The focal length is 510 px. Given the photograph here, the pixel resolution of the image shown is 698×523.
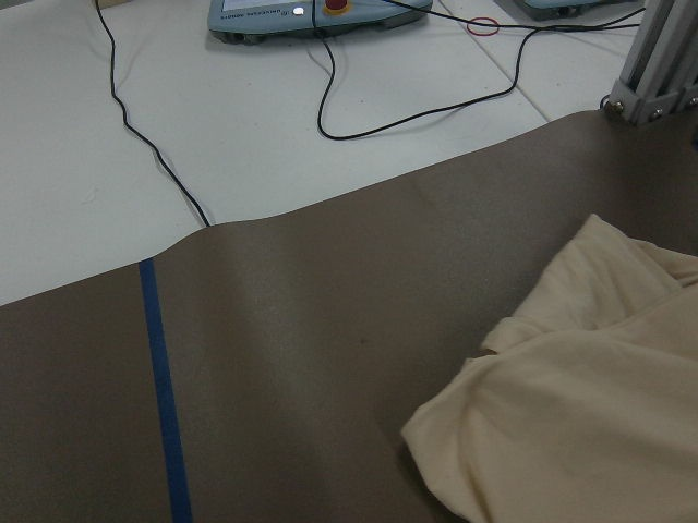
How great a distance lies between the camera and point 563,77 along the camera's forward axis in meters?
0.583

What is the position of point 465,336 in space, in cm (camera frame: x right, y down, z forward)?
(6.9, 4.3, 30.2)

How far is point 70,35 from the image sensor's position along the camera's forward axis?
0.734 meters

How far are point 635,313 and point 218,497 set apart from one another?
256mm

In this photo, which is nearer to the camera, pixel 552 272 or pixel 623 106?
pixel 552 272

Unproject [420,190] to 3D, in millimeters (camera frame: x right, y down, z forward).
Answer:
(51, -54, 367)

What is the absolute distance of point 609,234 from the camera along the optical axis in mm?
320

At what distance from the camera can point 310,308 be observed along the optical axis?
32.1 centimetres

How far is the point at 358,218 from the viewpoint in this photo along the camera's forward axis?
358 millimetres

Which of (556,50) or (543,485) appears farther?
(556,50)

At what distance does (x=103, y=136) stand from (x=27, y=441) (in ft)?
1.355

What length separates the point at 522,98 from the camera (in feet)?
1.868

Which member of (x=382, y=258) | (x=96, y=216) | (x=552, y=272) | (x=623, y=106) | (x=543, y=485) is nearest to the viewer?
(x=543, y=485)

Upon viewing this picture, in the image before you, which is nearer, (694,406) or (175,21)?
(694,406)

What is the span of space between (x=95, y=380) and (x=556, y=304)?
0.912ft

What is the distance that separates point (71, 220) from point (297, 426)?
0.383 meters

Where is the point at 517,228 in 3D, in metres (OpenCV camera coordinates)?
(0.113, -0.024, 0.342)

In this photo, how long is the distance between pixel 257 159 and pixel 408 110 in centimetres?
17.9

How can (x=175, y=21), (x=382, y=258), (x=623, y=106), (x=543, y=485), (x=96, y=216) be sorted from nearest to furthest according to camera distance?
1. (x=543, y=485)
2. (x=382, y=258)
3. (x=623, y=106)
4. (x=96, y=216)
5. (x=175, y=21)

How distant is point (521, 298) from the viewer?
0.314m

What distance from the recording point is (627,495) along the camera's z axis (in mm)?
241

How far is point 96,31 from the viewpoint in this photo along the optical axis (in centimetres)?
73.3

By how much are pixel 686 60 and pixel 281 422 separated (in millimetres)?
352
